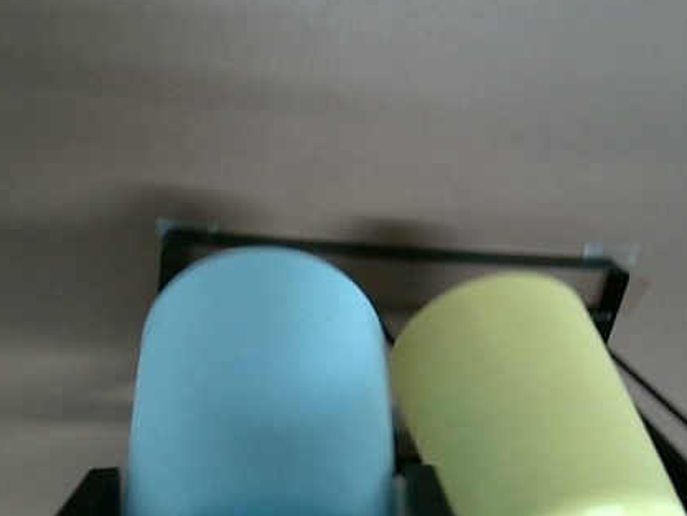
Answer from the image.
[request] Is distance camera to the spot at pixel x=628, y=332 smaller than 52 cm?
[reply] yes
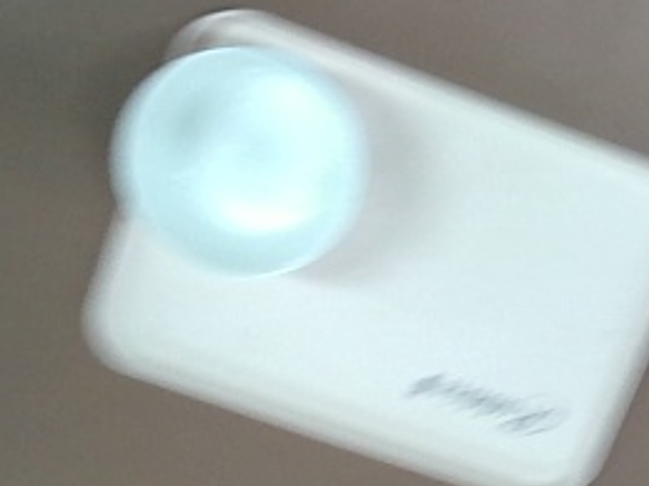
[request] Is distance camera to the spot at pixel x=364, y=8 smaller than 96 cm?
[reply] yes
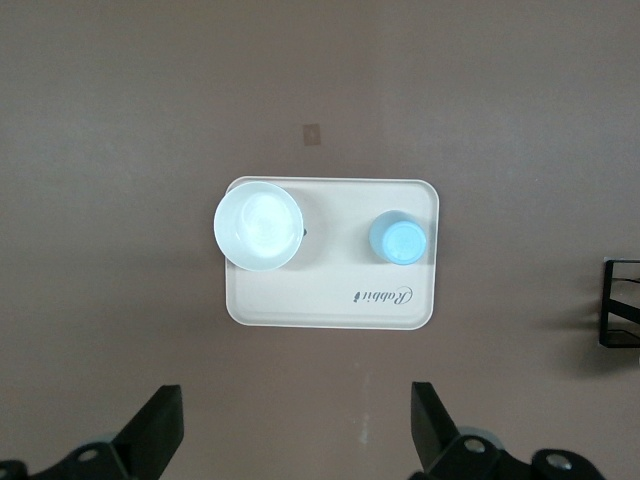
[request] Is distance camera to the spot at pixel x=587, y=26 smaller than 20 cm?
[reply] no
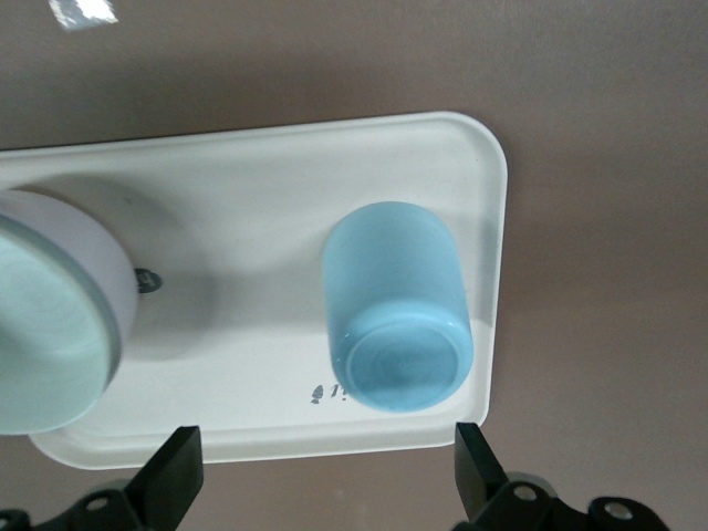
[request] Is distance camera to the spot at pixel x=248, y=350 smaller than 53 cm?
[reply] yes
